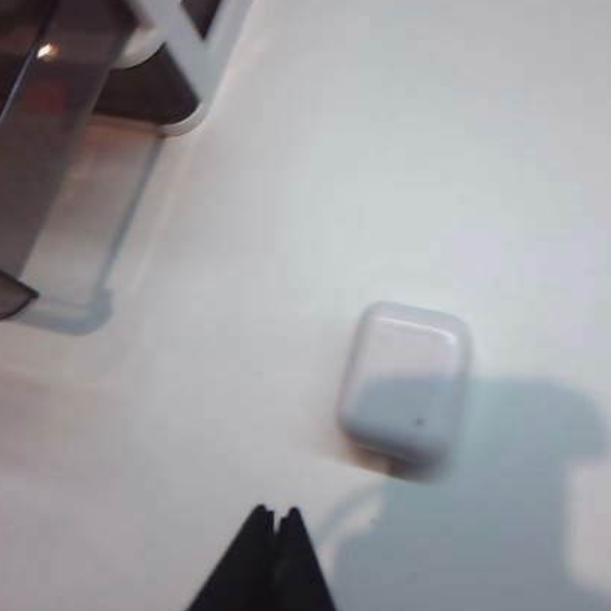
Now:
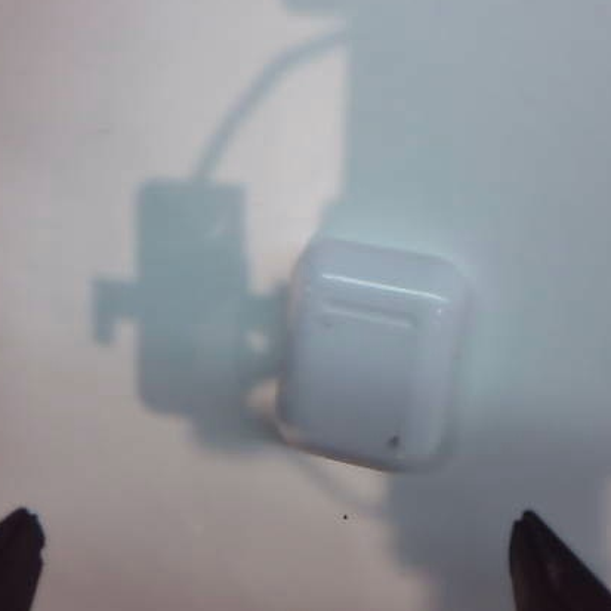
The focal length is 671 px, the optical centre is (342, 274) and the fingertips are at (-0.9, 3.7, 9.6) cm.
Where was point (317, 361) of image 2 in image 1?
[373, 363]
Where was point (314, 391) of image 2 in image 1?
[368, 385]
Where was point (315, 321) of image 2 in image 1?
[374, 338]
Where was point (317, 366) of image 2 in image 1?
[372, 366]
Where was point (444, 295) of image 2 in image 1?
[454, 335]
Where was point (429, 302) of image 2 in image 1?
[444, 336]
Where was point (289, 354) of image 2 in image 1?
[352, 365]
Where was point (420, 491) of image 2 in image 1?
[432, 496]
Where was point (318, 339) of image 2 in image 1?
[374, 351]
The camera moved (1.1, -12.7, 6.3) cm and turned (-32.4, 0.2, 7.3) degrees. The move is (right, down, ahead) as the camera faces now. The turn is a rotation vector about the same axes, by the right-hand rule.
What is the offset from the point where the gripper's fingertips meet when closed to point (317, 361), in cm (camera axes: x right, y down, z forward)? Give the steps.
Same point in image 1: (373, 363)
Lens distortion: small
Without the rotation = (373, 363) rotated by (32.4, -0.2, -7.3) degrees = (359, -41)
Shift in y = -41 - 361 = -402 px
Pixels from centre = -41 - 274 = -315 px
Depth = (focal length * move down - pixels from centre * move ahead) / shift = (671 * (-12.7) - (-315) * 6.3) / (-402) = (-8521.7 - (-1984.5)) / (-402) = -6537.2 / (-402) = 16.3 cm
Right of the camera = (x - centre x) * depth / focal length = (317 - 342) * 16.3 / 671 = -0.6 cm
Down from the camera = (y - centre y) * depth / focal length = (361 - 274) * 16.3 / 671 = 2.1 cm
Offset = (right, down, depth) - fingertips = (-0.6, 2.1, 16.3) - (-0.9, 3.7, 9.6) = (0.3, -1.6, 6.7) cm
Between the fingers? no
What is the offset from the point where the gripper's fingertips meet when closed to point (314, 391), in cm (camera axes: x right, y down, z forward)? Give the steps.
Same point in image 1: (368, 385)
Lens distortion: small
Without the rotation = (368, 385) rotated by (32.4, -0.2, -7.3) degrees = (356, -14)
Shift in y = -14 - 391 = -405 px
Pixels from centre = -14 - 274 = -288 px
Depth = (focal length * move down - pixels from centre * move ahead) / shift = (671 * (-12.7) - (-288) * 6.3) / (-405) = (-8521.7 - (-1814.4)) / (-405) = -6707.3 / (-405) = 16.6 cm
Right of the camera = (x - centre x) * depth / focal length = (314 - 342) * 16.6 / 671 = -0.7 cm
Down from the camera = (y - centre y) * depth / focal length = (391 - 274) * 16.6 / 671 = 2.9 cm
Offset = (right, down, depth) - fingertips = (-0.7, 2.9, 16.6) - (-0.9, 3.7, 9.6) = (0.2, -0.8, 7.0) cm
Between the fingers? no
